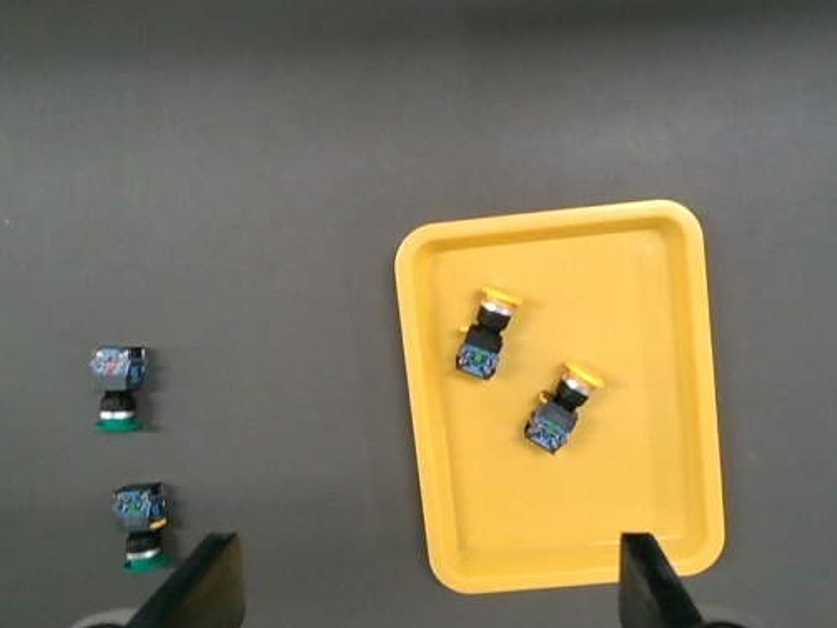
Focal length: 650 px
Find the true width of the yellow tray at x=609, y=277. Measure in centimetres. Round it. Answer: ~27 cm
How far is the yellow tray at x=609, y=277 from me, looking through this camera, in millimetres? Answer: ~580 mm
